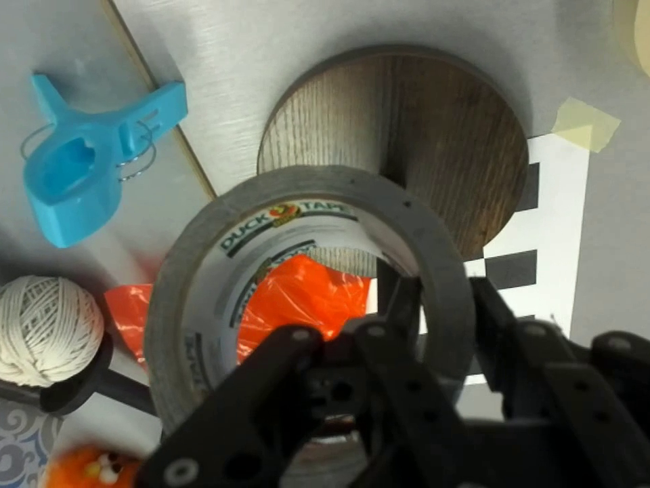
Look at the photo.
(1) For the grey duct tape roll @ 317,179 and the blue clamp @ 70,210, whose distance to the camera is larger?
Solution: the blue clamp
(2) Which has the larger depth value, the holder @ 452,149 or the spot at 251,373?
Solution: the holder @ 452,149
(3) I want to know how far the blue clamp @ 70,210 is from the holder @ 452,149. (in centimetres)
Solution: 21.1 centimetres
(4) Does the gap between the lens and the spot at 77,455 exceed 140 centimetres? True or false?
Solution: false
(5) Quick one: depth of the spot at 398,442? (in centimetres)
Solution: 9.0 centimetres
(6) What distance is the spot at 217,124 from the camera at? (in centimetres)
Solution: 30.9 centimetres
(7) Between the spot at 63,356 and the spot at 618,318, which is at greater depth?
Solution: the spot at 618,318
